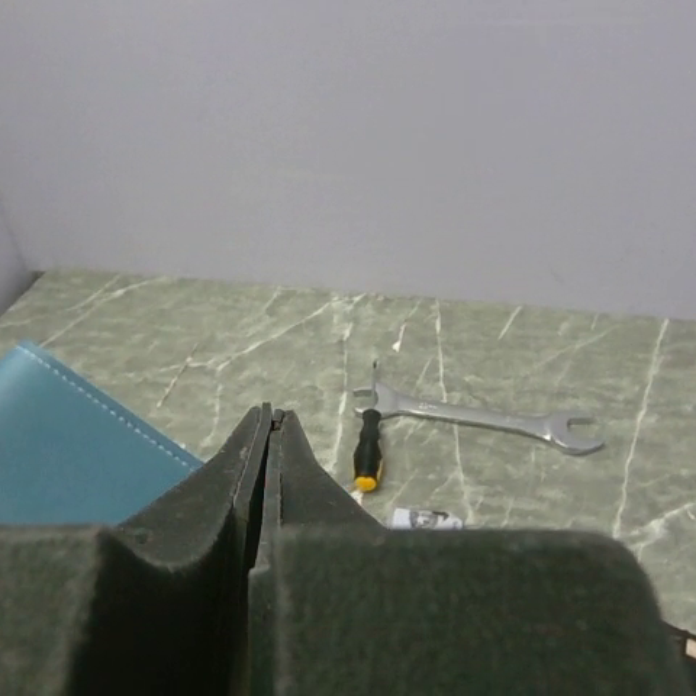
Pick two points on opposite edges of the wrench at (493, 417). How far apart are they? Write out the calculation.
Actual size ≈ 21.7 cm
Endpoints: (369, 387), (602, 445)
Size in pixels = √((602 - 369)² + (445 - 387)²) = 240 px
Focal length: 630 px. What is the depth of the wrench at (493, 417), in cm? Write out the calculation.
Depth = focal length · actual size / size in pixels = 630 · 21.7 / 240 = 57.0 cm
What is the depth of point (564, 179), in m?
0.605
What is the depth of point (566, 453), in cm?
54.9
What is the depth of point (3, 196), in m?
0.826
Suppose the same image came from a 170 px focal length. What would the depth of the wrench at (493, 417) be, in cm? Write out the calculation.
Depth = focal length · actual size / size in pixels = 170 · 21.7 / 240 = 15.4 cm
